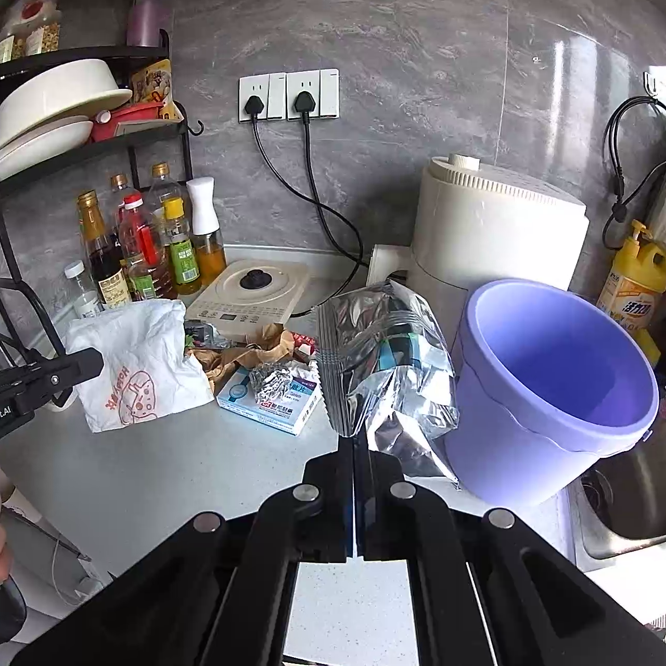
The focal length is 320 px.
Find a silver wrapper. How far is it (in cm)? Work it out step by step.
Position in the image: (383, 357)
Edge pixels: (324, 394), (453, 376)
Span in pixels = sqrt((453 - 324)^2 + (394 - 376)^2) = 130 px
Actual span ≈ 5.1 cm
Distance from the camera = focal length * actual span / span in pixels = 320 * 5.1 / 130 = 12.6 cm
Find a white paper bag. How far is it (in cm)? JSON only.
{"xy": [146, 380], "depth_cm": 16.9}
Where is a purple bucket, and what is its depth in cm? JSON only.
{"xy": [556, 389], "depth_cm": 31.6}
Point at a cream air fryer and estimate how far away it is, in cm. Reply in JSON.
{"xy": [487, 223], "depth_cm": 27.6}
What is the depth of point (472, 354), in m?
0.214
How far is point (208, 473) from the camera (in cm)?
29.5
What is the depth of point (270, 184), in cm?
51.7
